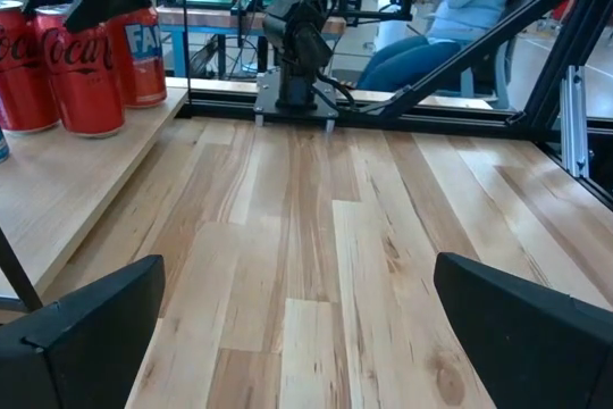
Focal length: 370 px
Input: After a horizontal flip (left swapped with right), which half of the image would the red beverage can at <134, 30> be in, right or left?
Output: right
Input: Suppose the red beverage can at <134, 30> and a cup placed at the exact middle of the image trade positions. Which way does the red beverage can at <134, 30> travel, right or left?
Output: right
